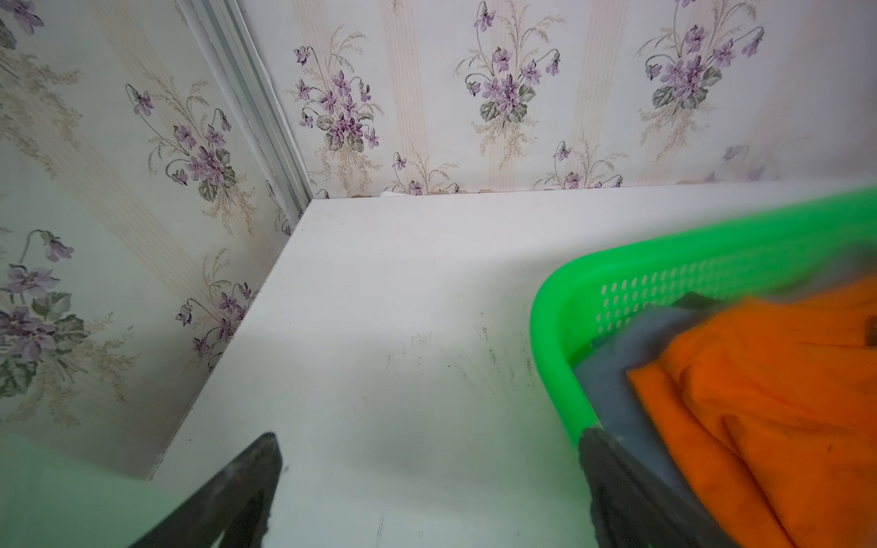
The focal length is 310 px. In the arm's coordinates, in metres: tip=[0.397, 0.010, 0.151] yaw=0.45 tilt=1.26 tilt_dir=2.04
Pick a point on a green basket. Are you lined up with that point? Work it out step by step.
Green basket: pixel (735, 257)
Where the gripper would land if lowered vertically: (451, 525)
Gap right in the picture ≈ 0.208 m
Gap up in the picture ≈ 0.125 m
Picture right, in the arm's axes = (cos(yaw), sin(yaw)) = (cos(0.45), sin(0.45)) = (0.900, 0.435)
Picture up, in the arm's axes = (-sin(yaw), cos(yaw)) = (-0.435, 0.900)
Move = gap right · picture right + gap up · picture up = 0.208 · (0.900, 0.435) + 0.125 · (-0.435, 0.900) = (0.133, 0.203) m
Target = tip + move = (0.397, 0.010) + (0.133, 0.203) = (0.530, 0.213) m
Length of the move = √(0.133² + 0.203²) = 0.243 m
Lined up (within 0.02 m)? 0.243 ≥ 0.02, so no
